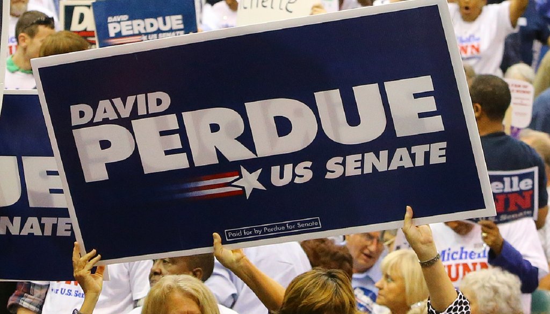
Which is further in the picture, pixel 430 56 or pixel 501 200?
pixel 501 200

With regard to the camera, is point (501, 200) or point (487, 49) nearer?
point (501, 200)

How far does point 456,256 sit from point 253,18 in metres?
2.64

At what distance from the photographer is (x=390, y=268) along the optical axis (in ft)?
25.9

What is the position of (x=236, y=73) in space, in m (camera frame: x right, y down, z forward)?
(-0.12, -0.26, 5.37)

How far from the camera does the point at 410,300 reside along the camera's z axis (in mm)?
7680

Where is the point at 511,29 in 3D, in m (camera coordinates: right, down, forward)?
(1.99, -1.07, 14.46)

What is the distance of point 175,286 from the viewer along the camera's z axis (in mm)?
6187

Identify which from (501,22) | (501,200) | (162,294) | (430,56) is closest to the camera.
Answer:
(430,56)

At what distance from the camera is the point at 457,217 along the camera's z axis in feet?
17.2

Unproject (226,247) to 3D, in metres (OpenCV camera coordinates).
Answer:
(-0.15, 0.29, 5.52)

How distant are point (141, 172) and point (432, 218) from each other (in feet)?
3.21

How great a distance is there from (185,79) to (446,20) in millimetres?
896

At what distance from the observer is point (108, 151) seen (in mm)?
5562

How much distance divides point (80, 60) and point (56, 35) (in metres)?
3.29

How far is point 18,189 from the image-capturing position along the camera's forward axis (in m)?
6.38

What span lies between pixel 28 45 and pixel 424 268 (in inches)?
263

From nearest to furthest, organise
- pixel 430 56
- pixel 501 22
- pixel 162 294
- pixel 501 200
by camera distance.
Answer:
pixel 430 56 < pixel 162 294 < pixel 501 200 < pixel 501 22

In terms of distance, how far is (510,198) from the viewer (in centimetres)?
905

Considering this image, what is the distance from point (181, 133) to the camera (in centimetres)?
549

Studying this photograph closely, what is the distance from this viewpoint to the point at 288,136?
213 inches

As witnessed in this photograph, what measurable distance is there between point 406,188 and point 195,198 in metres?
0.70

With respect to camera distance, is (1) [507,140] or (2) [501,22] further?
(2) [501,22]
